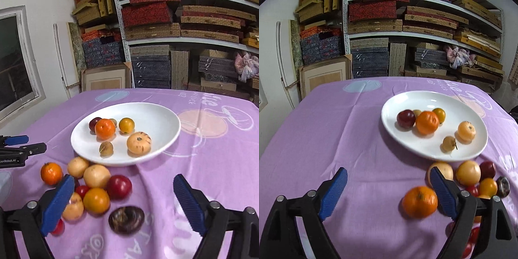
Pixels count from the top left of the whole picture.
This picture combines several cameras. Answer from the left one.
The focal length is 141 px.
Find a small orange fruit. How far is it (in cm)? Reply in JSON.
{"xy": [126, 125], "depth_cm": 32.4}
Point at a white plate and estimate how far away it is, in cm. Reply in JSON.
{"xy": [160, 116], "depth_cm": 36.4}
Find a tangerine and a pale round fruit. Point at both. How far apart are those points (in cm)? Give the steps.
Tangerine: pixel (105, 129), depth: about 31.6 cm
Pale round fruit: pixel (138, 142), depth: about 25.8 cm
Difference across the image: about 7.5 cm
Depth difference = 31.6 - 25.8 = 5.8 cm
Distance = sqrt(difference across the image^2 + depth difference^2) = sqrt(7.5^2 + 5.8^2) = 9.5 cm
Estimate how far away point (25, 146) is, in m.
0.187
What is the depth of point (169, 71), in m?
1.181
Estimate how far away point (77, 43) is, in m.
1.382
